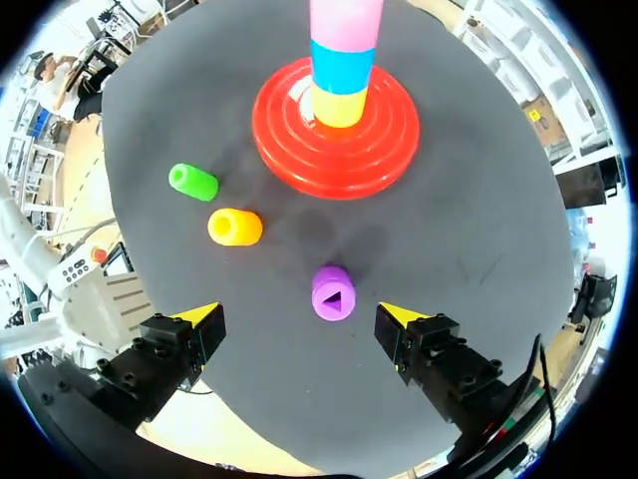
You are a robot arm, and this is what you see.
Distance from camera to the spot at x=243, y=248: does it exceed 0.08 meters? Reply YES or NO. YES
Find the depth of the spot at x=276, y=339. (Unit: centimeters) 20 centimeters.
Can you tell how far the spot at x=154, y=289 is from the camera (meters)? Around 0.21 meters.
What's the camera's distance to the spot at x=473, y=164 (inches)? Close to 7 inches.
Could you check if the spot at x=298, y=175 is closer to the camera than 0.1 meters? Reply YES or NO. NO
